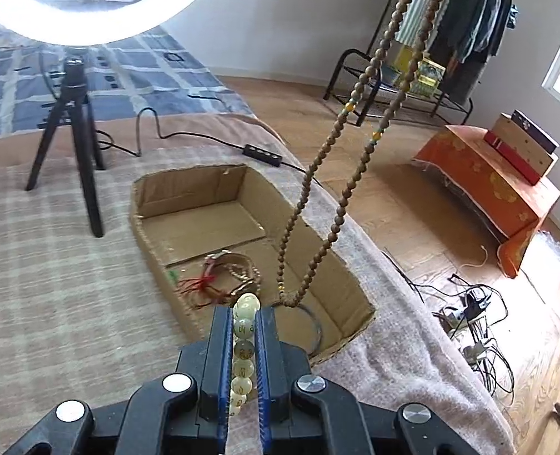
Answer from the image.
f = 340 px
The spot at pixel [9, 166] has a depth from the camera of 37 cm.
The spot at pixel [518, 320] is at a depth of 110 cm.
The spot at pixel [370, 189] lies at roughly 136 cm from the camera.
